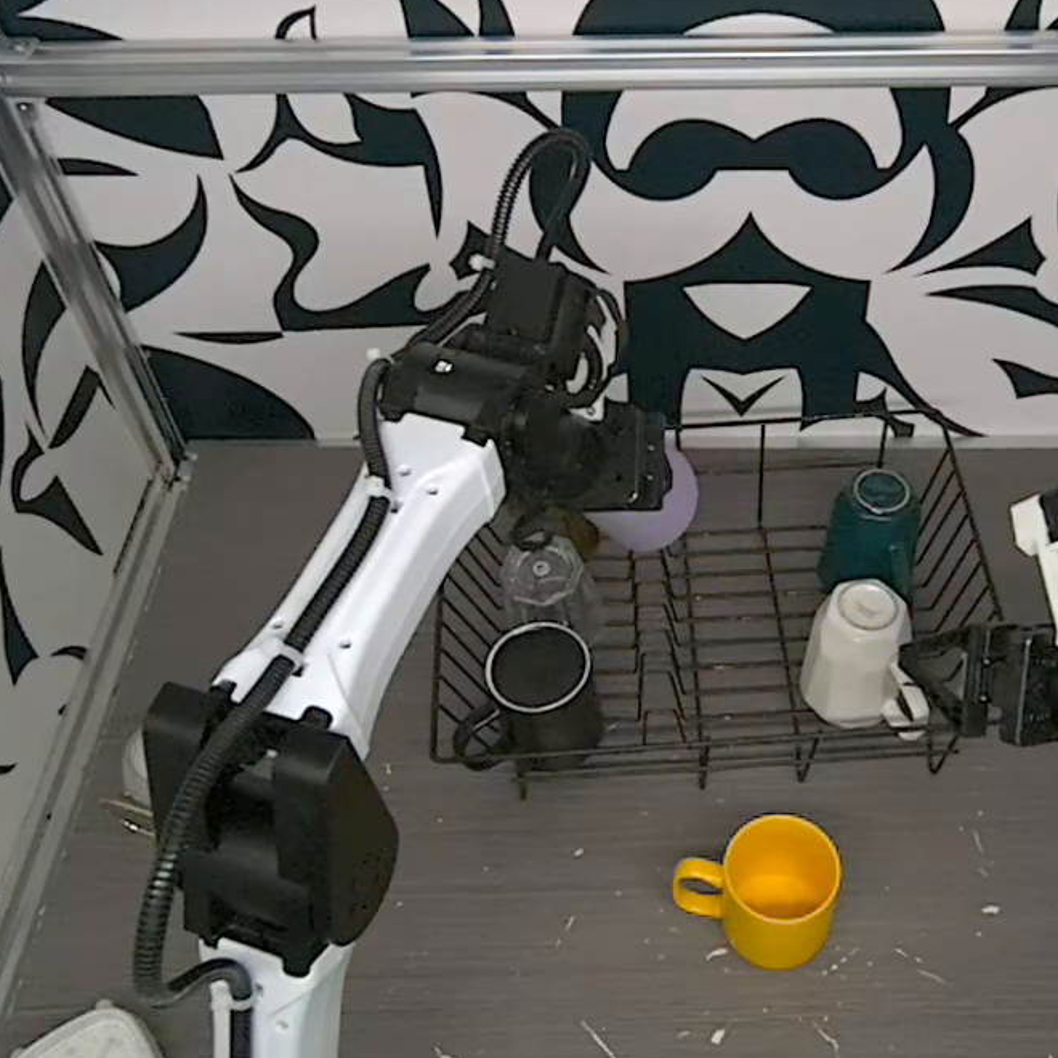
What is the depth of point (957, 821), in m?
0.972
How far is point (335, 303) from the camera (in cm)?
115.6
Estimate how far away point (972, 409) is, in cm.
125.0
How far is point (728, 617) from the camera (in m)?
1.080
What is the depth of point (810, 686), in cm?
99.7
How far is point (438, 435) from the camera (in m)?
0.620
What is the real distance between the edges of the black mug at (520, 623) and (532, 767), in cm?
11.9
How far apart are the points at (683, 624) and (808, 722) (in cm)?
14.1
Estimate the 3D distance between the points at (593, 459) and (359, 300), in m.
0.479
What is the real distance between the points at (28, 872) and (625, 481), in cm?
61.7
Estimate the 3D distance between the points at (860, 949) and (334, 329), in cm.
75.2
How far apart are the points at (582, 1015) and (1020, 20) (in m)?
0.825
